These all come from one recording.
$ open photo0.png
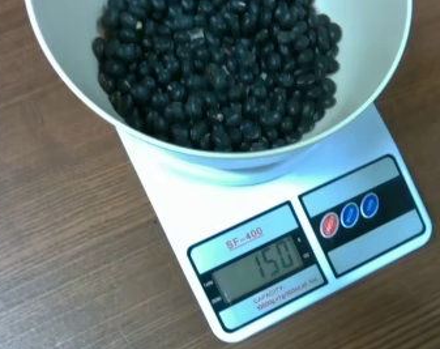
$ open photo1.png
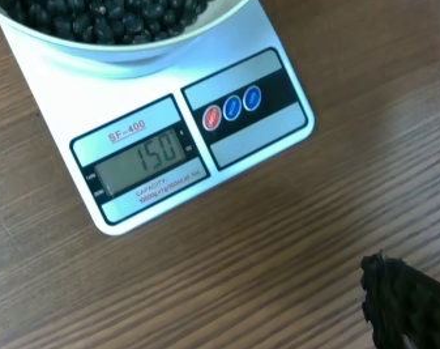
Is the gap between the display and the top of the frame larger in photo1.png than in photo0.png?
no
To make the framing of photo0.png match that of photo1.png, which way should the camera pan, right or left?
right
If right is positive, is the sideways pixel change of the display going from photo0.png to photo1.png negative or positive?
negative
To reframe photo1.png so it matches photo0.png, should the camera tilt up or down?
up
